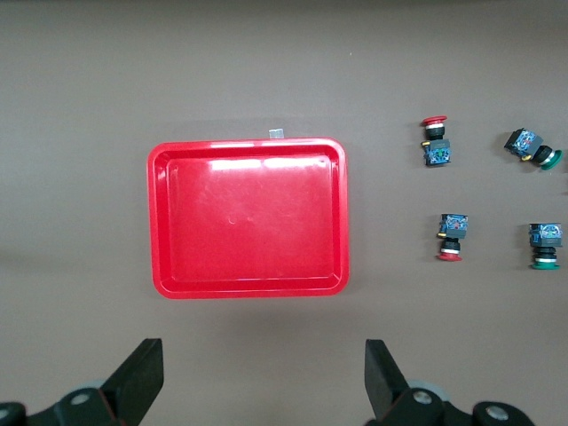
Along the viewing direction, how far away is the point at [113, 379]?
The point at [113, 379] sits about 11.6 centimeters away.

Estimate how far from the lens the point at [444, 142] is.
Roughly 56.2 centimeters.

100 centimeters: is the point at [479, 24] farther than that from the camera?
nope

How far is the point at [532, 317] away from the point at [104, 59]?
Close to 87.3 centimeters.

